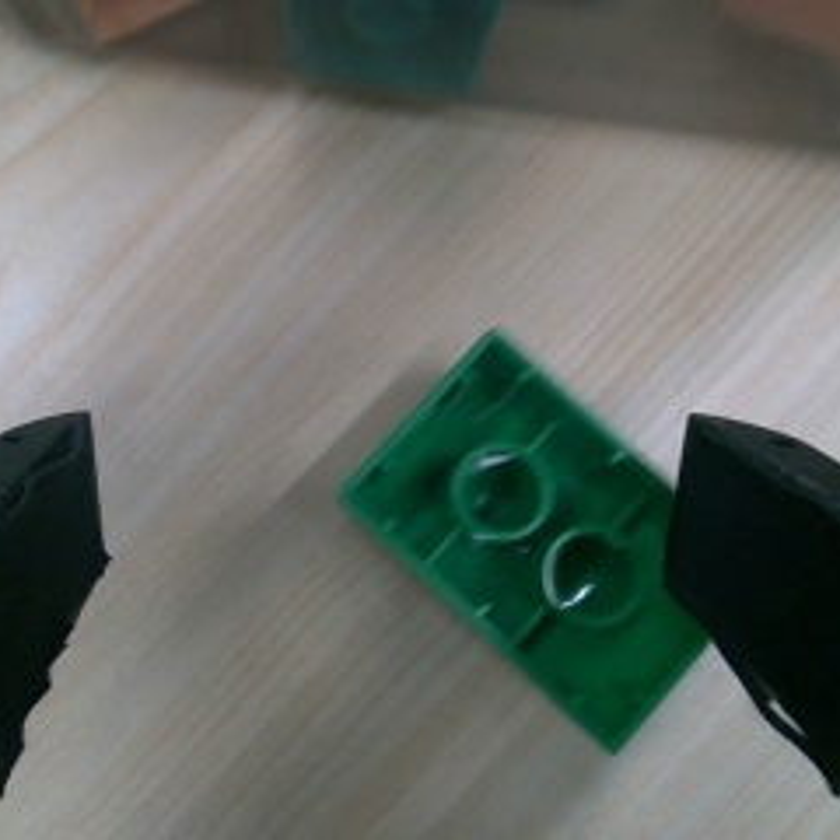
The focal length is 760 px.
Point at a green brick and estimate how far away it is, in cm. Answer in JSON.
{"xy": [516, 505], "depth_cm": 10.5}
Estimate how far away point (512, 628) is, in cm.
10.2
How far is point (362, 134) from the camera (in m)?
0.136
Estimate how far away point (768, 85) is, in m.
0.134
